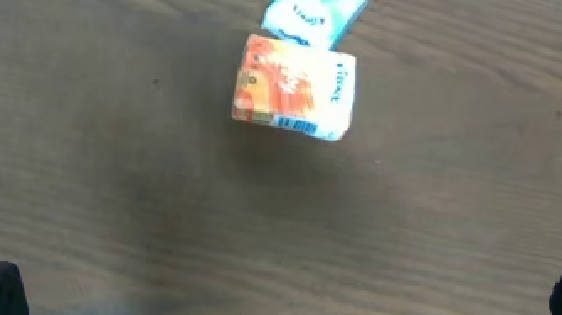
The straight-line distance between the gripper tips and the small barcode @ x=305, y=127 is 25.3 cm.
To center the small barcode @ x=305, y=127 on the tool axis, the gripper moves 1.3 cm right and 9.5 cm down.
